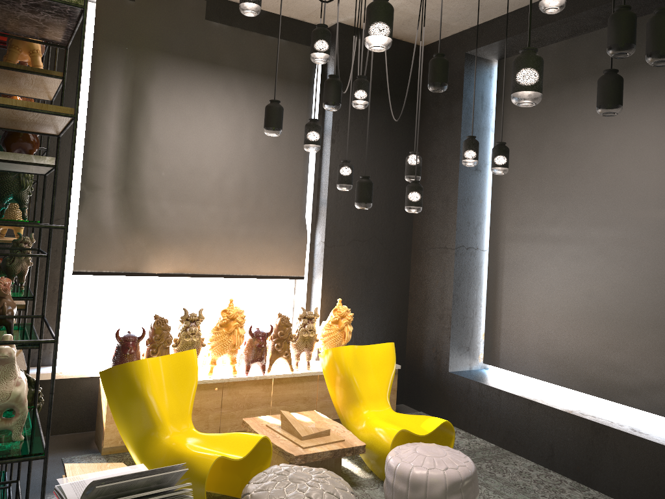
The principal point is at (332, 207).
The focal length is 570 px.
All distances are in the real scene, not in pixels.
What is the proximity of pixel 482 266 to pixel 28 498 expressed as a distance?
15.3 ft

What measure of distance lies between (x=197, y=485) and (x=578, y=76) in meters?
4.47

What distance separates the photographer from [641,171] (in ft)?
15.0

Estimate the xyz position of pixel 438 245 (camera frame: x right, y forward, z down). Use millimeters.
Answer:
(1091, 5939, 393)

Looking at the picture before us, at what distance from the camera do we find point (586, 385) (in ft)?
15.9

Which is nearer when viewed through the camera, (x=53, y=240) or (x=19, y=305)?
(x=19, y=305)

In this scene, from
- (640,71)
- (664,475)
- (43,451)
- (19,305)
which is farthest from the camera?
(640,71)

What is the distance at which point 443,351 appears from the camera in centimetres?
574

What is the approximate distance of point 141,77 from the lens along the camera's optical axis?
505cm

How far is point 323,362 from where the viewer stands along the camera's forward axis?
474 cm

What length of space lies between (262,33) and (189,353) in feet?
10.5

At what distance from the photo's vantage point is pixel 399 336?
20.3 ft

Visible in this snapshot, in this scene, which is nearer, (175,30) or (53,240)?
(53,240)

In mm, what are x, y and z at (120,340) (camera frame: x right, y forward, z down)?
(-1593, 4315, 998)

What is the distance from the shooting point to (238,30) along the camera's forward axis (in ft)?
18.2

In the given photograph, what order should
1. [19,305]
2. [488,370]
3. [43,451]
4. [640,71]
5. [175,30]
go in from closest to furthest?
1. [43,451]
2. [19,305]
3. [640,71]
4. [175,30]
5. [488,370]

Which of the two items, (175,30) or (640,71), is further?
(175,30)

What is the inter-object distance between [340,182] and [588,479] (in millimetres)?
2894

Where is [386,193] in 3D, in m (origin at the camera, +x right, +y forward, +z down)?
(0.58, 6.14, -0.16)

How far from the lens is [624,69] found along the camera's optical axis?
4776 millimetres

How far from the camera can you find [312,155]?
19.7ft

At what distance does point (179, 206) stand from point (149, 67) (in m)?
1.26

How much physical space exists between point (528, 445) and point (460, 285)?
1582 mm
